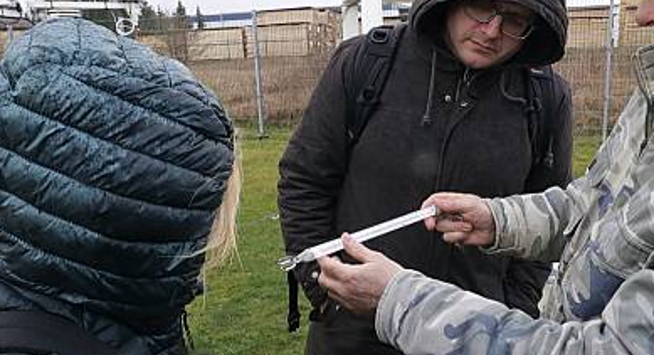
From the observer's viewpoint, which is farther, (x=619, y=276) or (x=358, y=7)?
(x=358, y=7)

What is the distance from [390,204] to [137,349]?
3.81 feet

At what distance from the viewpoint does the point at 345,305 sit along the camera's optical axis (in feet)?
5.37

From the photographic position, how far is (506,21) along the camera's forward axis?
2205 millimetres

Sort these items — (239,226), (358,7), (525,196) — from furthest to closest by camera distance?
(358,7)
(239,226)
(525,196)

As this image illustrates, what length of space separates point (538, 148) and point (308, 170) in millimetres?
748

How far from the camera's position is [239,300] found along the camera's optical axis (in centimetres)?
605

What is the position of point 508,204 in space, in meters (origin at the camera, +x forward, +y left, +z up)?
(2.04, -0.50, -0.07)

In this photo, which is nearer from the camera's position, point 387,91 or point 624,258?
point 624,258

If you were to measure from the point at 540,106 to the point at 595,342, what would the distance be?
131 cm

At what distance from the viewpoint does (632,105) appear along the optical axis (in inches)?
70.0

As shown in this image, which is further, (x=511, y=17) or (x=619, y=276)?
(x=511, y=17)

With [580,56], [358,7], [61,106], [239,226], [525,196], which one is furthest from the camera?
[580,56]

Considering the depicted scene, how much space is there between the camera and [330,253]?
1.73 m

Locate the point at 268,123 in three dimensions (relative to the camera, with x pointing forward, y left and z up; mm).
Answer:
(14324, 1064, 974)

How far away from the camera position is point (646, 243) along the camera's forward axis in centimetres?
130

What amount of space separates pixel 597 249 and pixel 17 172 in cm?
103

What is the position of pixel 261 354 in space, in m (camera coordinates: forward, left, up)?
(4.94, 0.43, -1.16)

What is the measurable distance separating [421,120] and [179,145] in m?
1.21

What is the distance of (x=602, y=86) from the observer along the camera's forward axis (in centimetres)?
1237

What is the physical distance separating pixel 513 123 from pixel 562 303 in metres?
0.91

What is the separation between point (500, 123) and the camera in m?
2.31

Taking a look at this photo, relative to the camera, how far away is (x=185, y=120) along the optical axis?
122cm
